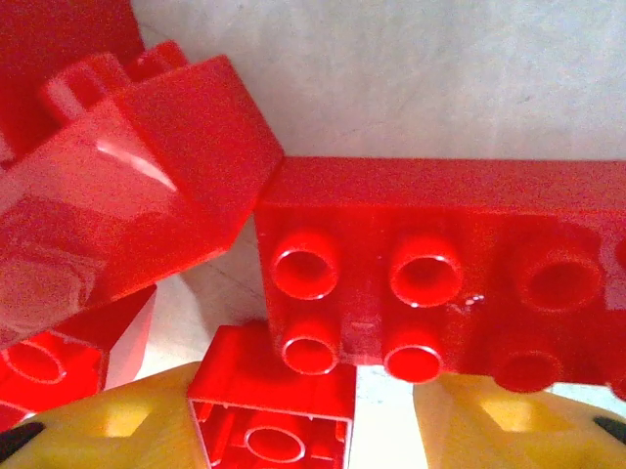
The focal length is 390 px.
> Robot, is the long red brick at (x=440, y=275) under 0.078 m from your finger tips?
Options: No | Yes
Yes
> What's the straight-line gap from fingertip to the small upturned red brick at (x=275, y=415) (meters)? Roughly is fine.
0.02 m
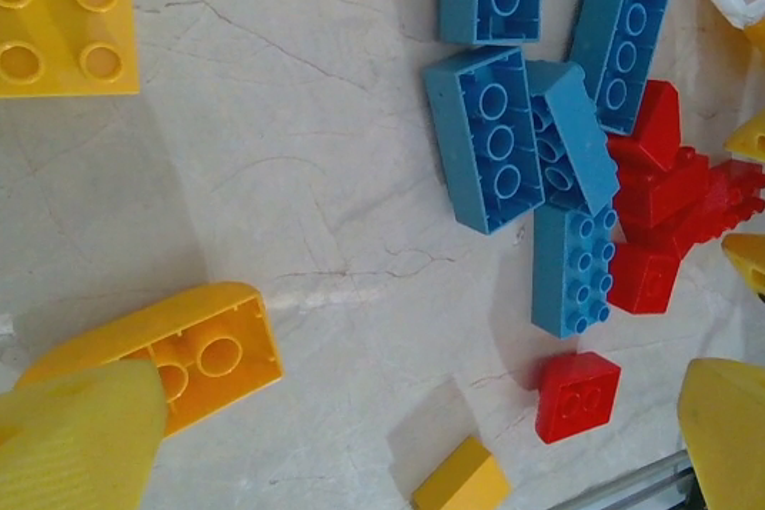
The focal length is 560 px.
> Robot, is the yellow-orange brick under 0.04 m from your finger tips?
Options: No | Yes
No
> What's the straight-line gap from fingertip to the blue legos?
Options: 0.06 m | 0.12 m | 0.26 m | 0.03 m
0.12 m
